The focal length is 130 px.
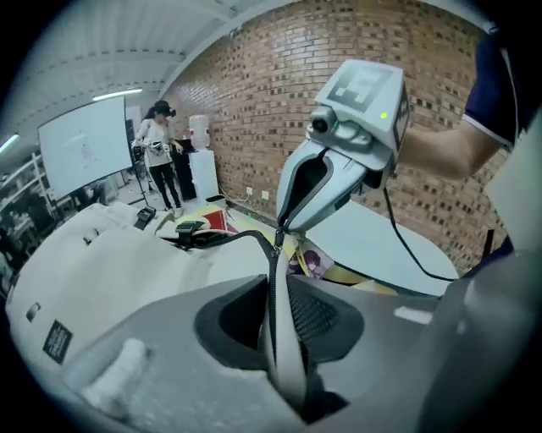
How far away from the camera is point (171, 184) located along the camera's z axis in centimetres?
147.6

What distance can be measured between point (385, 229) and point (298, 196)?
100.0cm

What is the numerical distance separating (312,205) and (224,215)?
299 mm

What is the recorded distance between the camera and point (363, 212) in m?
0.858

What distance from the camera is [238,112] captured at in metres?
1.161

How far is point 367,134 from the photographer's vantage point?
0.091 meters

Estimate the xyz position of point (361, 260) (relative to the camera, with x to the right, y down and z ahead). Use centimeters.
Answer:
(50.0, 26.3, 60.9)

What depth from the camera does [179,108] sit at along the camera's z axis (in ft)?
5.811

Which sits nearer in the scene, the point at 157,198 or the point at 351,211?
the point at 351,211

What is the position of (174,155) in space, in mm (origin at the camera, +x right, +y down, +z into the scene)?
(-1458, -875, 1539)

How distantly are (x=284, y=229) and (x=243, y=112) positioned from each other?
1513 mm

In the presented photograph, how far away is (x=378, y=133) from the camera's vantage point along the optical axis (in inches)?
3.08

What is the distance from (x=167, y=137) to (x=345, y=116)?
193.7 cm

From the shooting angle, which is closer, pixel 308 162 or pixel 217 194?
pixel 308 162

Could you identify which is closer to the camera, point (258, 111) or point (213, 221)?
point (213, 221)

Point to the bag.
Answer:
(283, 355)

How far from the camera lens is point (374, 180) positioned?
0.119 metres

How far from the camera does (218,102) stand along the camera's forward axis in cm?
124.2

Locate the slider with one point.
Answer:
[276,246]
